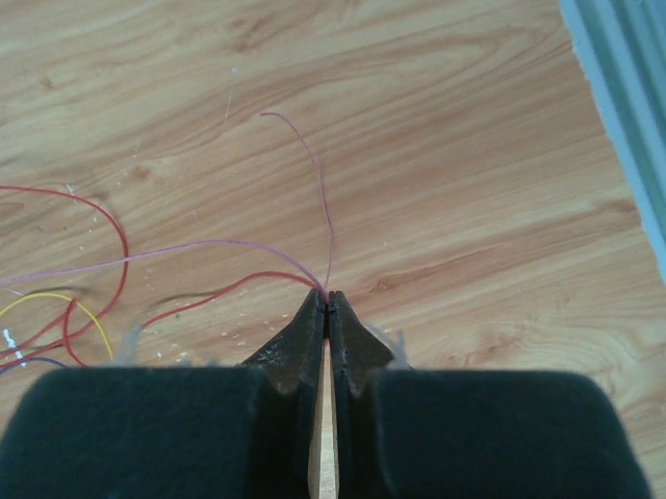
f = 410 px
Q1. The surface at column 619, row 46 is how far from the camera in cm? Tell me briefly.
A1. The camera sees the surface at column 619, row 46 at a depth of 24.5 cm.

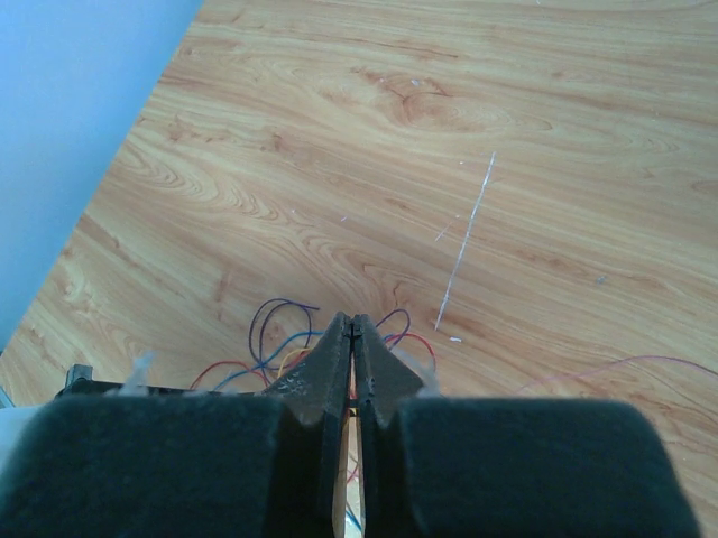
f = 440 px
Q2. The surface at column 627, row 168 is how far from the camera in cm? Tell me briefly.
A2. The camera sees the surface at column 627, row 168 at a depth of 34.2 cm.

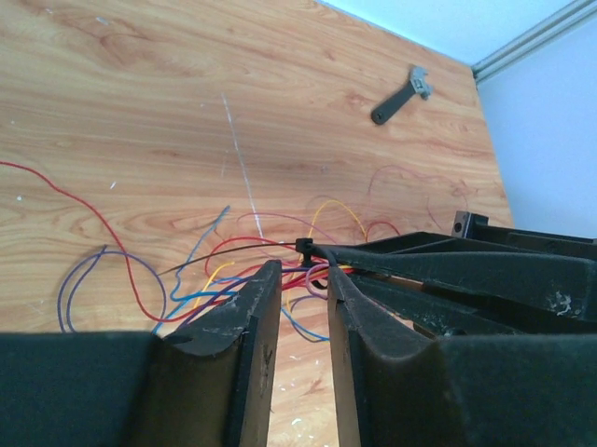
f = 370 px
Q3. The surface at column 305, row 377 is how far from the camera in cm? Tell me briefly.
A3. The camera sees the surface at column 305, row 377 at a depth of 36.2 cm.

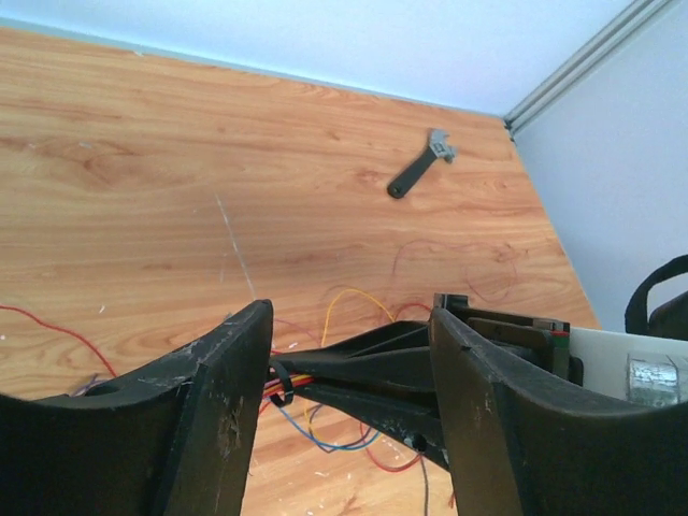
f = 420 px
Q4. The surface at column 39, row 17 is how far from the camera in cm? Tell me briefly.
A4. The camera sees the surface at column 39, row 17 at a depth of 42.3 cm.

